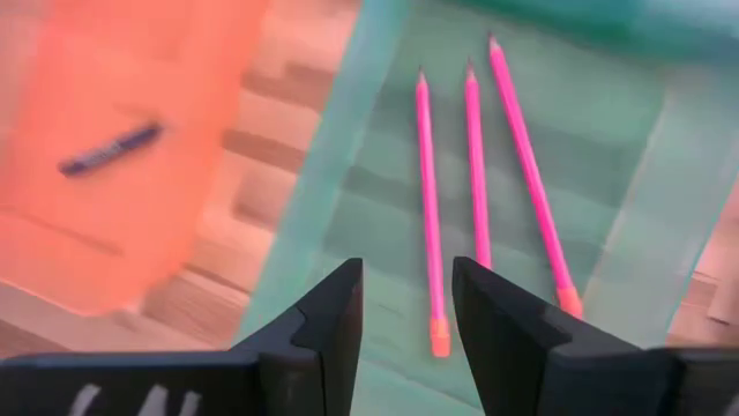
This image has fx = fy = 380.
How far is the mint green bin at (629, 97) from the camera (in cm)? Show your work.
Physical size ≈ 25.1 cm
Edges: (316, 135), (689, 275)
Size in the image = √((689 - 316)² + (275 - 135)²) = 398 px
Depth = focal length · physical size / size in the image = 380 · 25.1 / 398 = 24.0 cm
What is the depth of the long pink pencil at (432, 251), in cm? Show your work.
Physical size ≈ 17.8 cm
Edges: (418, 80), (441, 356)
Size in the image = √((441 - 418)² + (356 - 80)²) = 277 px
Depth = focal length · physical size / size in the image = 380 · 17.8 / 277 = 24.4 cm
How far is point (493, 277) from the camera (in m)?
0.091
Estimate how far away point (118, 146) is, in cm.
26.7
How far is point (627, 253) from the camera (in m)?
0.231
